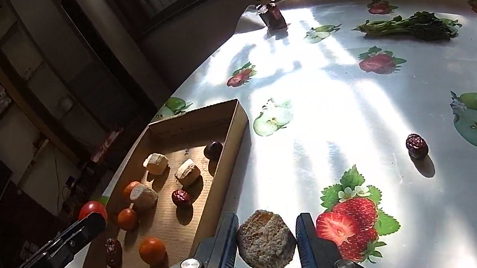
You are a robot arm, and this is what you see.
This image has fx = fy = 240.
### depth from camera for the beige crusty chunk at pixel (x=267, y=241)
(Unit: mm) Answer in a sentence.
The beige crusty chunk at pixel (x=267, y=241) lies at roughly 103 mm from the camera.

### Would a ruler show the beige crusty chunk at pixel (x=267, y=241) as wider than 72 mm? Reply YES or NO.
NO

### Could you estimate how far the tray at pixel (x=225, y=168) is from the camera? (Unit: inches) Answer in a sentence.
In camera coordinates, the tray at pixel (x=225, y=168) has a depth of 11.2 in.

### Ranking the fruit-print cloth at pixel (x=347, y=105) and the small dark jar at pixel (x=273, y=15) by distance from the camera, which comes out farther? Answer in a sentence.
Of the fruit-print cloth at pixel (x=347, y=105) and the small dark jar at pixel (x=273, y=15), the more remote from the camera is the small dark jar.

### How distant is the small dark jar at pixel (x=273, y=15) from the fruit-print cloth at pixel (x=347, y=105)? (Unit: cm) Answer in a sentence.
Measured point to point, the fruit-print cloth at pixel (x=347, y=105) and the small dark jar at pixel (x=273, y=15) are 43.4 cm apart.

